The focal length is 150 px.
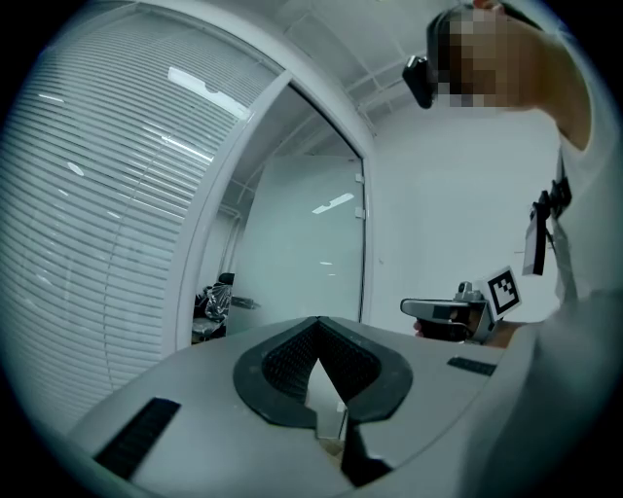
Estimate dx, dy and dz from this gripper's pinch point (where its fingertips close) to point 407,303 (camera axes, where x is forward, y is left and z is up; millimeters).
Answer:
(93, -142, -36)

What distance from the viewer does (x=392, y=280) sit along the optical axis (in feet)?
3.310

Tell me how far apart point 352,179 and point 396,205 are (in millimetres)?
449

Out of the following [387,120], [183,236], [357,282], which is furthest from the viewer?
[387,120]

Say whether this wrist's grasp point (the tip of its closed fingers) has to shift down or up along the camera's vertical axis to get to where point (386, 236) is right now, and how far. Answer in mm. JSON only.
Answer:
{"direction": "up", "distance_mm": 145}

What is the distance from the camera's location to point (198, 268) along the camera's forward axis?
0.278m

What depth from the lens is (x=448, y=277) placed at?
0.752 meters

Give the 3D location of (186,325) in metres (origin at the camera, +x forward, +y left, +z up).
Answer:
(0.240, 0.278, -0.171)

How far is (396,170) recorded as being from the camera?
119.4 cm

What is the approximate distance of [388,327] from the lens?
922mm

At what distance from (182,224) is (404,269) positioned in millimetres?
1212

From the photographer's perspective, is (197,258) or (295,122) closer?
(197,258)

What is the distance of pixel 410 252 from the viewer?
3.188 ft

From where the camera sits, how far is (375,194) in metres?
1.152

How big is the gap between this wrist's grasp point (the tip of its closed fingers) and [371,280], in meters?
0.891

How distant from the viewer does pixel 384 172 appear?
1.281 m

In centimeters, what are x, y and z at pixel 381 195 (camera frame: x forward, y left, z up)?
(125.7, -63.4, 49.6)

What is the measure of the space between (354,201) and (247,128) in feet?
2.605

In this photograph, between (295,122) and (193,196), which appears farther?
(295,122)

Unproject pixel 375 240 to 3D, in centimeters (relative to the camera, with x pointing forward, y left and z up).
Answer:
(102.3, -45.3, 5.3)

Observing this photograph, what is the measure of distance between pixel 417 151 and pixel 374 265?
1.191m

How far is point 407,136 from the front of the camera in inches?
46.02

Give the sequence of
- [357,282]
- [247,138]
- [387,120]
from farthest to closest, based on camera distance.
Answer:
1. [387,120]
2. [357,282]
3. [247,138]

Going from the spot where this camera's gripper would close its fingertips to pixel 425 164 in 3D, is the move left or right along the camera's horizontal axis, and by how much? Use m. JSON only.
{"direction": "right", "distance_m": 0.981}

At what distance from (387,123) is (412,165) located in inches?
33.83

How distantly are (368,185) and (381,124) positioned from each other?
121.8 cm

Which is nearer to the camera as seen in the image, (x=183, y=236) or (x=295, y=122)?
(x=183, y=236)
